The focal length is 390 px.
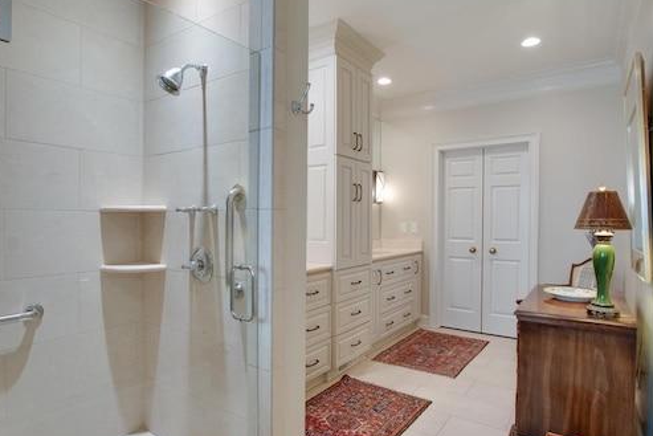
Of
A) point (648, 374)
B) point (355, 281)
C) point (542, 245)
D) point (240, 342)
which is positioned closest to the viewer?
point (240, 342)

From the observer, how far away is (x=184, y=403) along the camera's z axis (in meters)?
1.87

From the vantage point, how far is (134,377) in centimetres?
191

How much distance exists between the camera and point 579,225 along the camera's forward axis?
216cm

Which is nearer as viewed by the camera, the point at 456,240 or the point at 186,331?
the point at 186,331

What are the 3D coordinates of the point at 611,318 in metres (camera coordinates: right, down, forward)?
(1.38, 0.49, 1.94)

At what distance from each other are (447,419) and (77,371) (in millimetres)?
2168

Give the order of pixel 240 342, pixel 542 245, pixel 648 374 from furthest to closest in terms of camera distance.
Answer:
pixel 542 245 > pixel 648 374 > pixel 240 342

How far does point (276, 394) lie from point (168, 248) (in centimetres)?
89

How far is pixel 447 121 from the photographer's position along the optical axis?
4.59 meters

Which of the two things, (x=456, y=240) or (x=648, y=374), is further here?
(x=456, y=240)

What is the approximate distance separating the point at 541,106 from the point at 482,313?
2283 mm

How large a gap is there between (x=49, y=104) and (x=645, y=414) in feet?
10.9

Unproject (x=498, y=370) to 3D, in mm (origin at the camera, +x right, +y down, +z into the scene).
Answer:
(1453, 1296, 3340)

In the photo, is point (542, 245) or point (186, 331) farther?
point (542, 245)

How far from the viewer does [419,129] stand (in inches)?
188

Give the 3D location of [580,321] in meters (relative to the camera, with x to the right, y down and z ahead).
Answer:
(1.23, 0.50, 1.93)

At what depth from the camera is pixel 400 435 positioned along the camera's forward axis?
2.31 metres

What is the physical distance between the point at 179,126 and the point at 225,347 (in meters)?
1.10

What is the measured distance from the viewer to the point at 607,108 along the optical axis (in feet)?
12.4

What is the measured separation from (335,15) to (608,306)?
8.33 ft

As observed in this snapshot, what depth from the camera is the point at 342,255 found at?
122 inches

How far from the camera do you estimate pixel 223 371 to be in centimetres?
175
